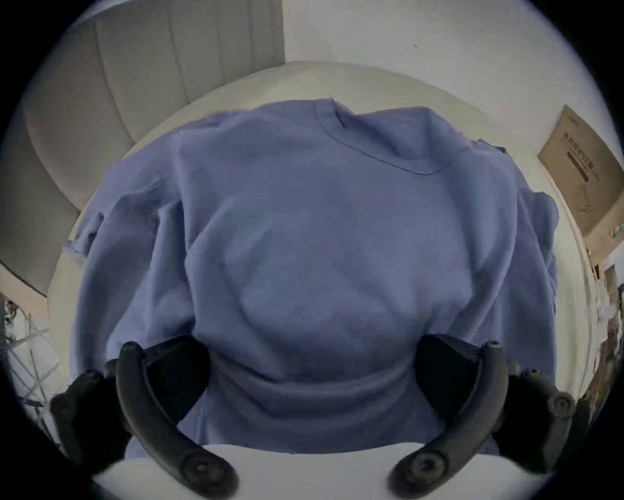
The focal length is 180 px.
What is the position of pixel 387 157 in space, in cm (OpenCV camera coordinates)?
(8.3, -10.4, 17.8)

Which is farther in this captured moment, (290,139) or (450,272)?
(290,139)

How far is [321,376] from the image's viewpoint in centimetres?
11.3

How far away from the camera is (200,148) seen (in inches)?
6.28

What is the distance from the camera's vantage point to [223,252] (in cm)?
12.9

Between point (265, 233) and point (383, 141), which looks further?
point (383, 141)

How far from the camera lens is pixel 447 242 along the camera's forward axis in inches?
5.81

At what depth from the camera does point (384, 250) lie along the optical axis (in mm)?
139

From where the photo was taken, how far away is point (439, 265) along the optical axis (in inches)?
5.52

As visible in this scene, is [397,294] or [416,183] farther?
[416,183]

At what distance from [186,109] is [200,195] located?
0.322 meters

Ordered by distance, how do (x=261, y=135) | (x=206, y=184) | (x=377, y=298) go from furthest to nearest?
1. (x=261, y=135)
2. (x=206, y=184)
3. (x=377, y=298)

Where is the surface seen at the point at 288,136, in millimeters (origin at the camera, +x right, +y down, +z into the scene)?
(-25, -120, 171)

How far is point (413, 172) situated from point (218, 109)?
0.299 metres

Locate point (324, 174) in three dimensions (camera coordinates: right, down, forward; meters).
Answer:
(0.011, -0.069, 0.159)

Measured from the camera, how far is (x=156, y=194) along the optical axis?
160mm

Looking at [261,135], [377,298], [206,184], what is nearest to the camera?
[377,298]

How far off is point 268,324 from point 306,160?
0.146m

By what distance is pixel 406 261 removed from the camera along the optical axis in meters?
0.137

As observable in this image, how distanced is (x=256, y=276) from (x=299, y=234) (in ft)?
0.147

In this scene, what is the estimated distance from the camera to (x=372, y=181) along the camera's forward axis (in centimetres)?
16.2

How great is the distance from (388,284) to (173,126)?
1.290ft

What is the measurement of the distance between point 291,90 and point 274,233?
28.2cm
